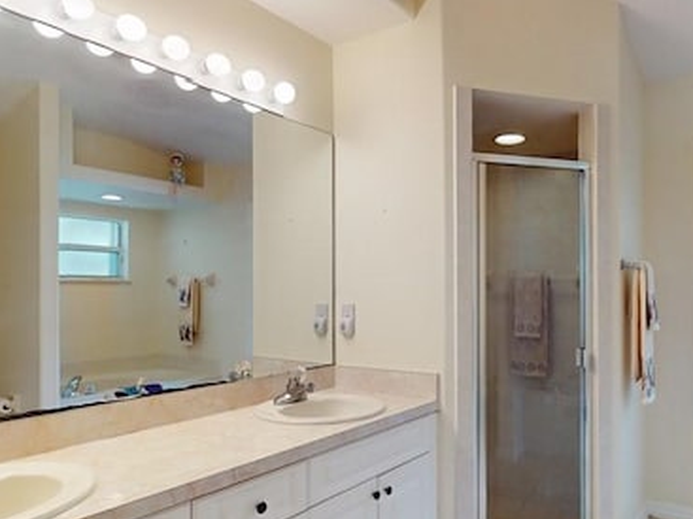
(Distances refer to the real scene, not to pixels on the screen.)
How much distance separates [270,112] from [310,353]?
1035 millimetres

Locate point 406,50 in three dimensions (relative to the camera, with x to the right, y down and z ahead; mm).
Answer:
(265, -874, 2180)

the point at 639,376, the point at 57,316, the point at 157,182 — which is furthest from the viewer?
the point at 639,376

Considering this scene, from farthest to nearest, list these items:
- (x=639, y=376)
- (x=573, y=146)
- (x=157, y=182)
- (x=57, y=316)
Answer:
(x=573, y=146) > (x=639, y=376) > (x=157, y=182) > (x=57, y=316)

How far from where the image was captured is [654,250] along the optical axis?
8.98 ft

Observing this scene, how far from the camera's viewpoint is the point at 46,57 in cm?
162

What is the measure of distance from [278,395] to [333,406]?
23 centimetres

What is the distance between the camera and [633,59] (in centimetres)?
255

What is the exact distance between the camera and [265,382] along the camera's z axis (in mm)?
2108

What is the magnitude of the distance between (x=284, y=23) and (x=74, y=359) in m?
1.52

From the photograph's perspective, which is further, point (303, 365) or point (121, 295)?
point (303, 365)

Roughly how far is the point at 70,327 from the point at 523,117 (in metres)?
2.06

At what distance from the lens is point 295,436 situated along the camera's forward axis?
156 cm

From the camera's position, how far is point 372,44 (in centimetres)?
229

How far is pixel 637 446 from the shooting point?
249 centimetres

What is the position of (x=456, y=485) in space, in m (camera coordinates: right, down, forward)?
(0.45, 0.91, 2.00)

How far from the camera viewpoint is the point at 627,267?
2289mm

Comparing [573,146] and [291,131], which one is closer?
[291,131]

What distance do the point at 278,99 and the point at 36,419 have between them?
55.6 inches

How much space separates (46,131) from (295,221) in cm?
97

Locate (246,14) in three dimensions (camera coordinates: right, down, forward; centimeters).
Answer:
(-37, -95, 209)

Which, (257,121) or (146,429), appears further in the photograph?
(257,121)

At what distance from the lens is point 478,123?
102 inches
